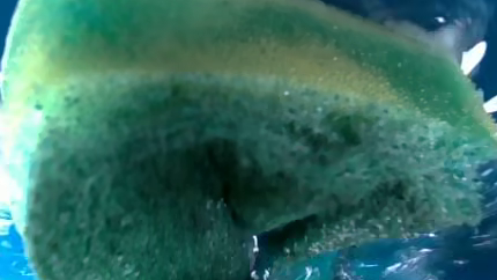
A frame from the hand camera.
Measured from the fingertips, the green sponge located at column 227, row 115 is 5 centimetres away.
